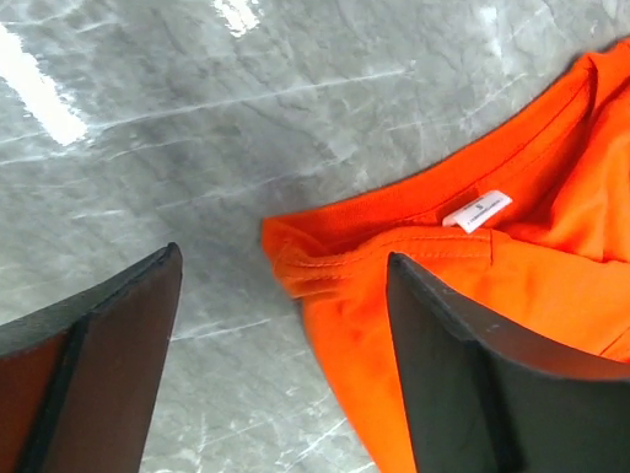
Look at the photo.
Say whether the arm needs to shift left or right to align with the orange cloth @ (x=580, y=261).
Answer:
right
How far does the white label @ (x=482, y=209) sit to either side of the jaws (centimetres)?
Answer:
right: 8.5 centimetres
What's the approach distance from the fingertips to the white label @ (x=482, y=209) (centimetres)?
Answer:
5.2 centimetres
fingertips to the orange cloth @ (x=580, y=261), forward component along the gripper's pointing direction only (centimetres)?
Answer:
4.9 centimetres
